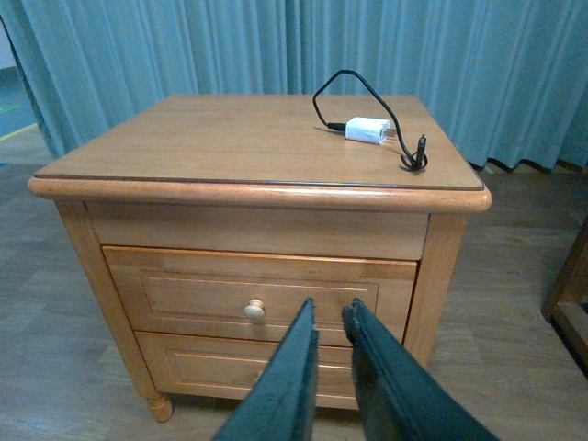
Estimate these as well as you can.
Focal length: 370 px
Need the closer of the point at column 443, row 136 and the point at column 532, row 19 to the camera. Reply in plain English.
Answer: Of the point at column 443, row 136 and the point at column 532, row 19, the lower depth value goes to the point at column 443, row 136.
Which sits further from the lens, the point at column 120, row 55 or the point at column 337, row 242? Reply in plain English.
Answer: Comparing the point at column 120, row 55 and the point at column 337, row 242, the more distant object is the point at column 120, row 55.
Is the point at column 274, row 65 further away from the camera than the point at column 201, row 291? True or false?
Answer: True.
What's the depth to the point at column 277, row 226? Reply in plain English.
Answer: The point at column 277, row 226 appears at a camera distance of 15.3 in.
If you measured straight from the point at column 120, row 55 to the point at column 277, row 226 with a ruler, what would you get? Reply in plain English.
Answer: The straight-line distance between the point at column 120, row 55 and the point at column 277, row 226 is 55.4 in.
